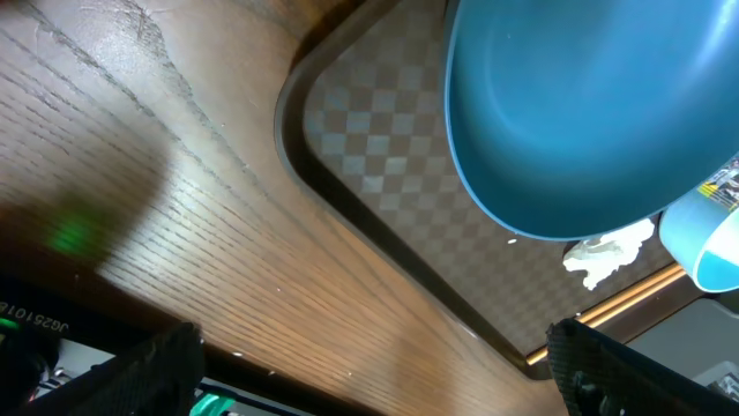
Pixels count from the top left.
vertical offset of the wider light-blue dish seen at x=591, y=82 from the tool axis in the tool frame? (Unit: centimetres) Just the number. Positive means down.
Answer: -4.3
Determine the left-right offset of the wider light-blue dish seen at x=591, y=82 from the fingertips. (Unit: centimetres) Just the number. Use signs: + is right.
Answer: 12.8
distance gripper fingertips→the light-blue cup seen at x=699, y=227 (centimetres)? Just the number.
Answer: 27.1
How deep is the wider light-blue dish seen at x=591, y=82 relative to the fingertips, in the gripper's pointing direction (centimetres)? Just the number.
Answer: 15.6
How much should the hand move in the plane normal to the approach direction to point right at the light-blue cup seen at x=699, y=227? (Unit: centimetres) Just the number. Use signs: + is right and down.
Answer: 22.1, 4.9
